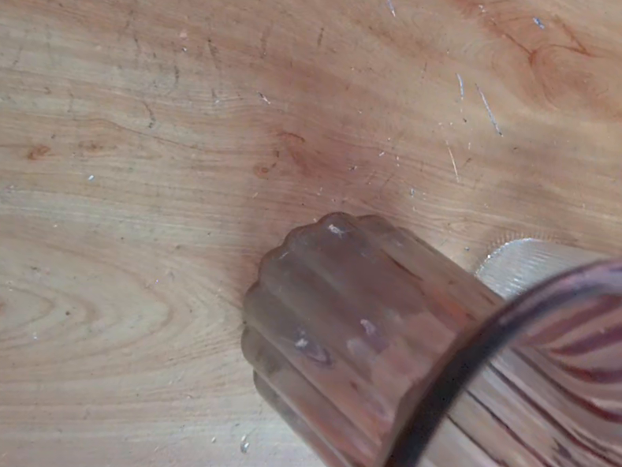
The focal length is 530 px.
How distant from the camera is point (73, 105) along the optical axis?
0.268 meters

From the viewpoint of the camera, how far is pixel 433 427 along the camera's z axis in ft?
0.261

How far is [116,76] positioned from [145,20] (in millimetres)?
29

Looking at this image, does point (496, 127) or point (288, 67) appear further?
point (496, 127)

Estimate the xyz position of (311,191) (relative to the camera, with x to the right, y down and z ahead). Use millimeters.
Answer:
(3, -22, 289)

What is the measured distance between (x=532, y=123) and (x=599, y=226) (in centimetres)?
8.2

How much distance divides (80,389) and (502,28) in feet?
0.945

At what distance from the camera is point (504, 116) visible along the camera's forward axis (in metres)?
0.307

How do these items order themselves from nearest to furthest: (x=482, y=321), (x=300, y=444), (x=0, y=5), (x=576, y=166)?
1. (x=482, y=321)
2. (x=0, y=5)
3. (x=300, y=444)
4. (x=576, y=166)

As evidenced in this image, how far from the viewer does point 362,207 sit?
29.5 centimetres

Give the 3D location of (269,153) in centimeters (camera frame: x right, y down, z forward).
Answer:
(-1.8, -3.9, 28.4)

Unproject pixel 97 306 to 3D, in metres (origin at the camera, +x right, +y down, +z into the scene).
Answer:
(-0.095, 0.031, 0.275)

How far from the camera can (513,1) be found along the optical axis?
0.304 meters

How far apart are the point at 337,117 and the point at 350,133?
11 mm

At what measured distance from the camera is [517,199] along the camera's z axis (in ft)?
1.024

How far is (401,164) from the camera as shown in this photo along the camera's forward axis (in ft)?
0.976

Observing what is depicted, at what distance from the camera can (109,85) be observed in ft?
0.885

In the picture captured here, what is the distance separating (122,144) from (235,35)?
7.3 centimetres

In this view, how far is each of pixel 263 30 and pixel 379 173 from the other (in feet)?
0.303

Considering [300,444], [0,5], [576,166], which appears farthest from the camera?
[576,166]

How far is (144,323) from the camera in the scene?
279 millimetres

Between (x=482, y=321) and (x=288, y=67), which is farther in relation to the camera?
(x=288, y=67)

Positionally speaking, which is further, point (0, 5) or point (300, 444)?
point (300, 444)
